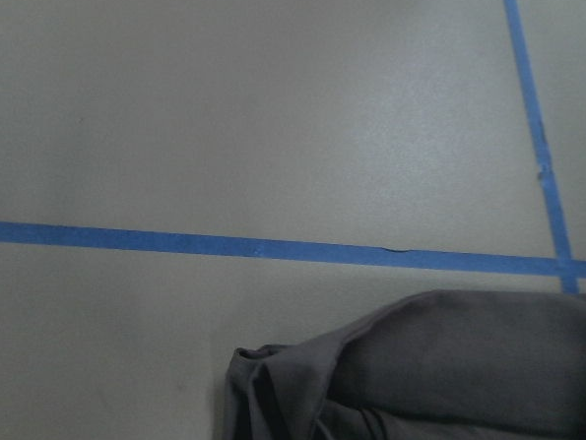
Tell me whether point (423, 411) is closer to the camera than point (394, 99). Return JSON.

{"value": true}

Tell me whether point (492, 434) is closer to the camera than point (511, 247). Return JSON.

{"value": true}

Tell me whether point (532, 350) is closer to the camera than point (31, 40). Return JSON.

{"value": true}

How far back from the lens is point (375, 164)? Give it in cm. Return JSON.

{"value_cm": 25.7}

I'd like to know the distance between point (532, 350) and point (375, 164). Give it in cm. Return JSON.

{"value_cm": 12.4}

